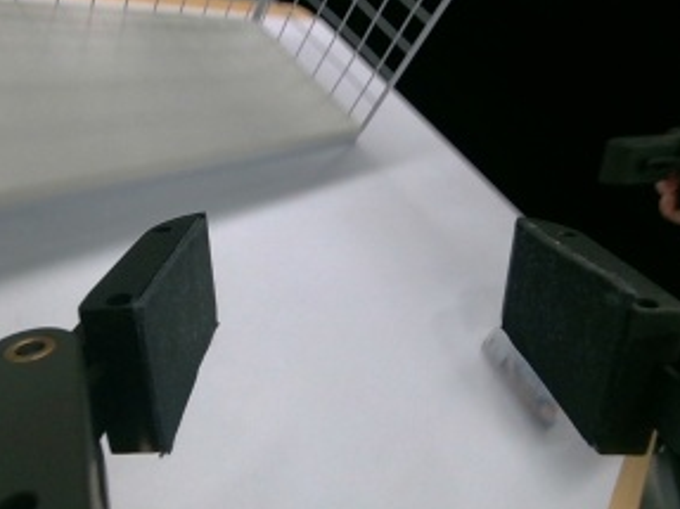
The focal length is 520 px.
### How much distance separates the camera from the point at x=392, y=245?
37.9 centimetres

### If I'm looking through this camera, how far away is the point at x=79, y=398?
6.0 centimetres

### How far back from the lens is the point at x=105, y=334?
7.2 centimetres

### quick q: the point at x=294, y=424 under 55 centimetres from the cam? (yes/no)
yes

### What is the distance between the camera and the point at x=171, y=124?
31.9 centimetres

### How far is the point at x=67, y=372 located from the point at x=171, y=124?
28.0 centimetres

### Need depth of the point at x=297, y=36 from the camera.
54.2 centimetres

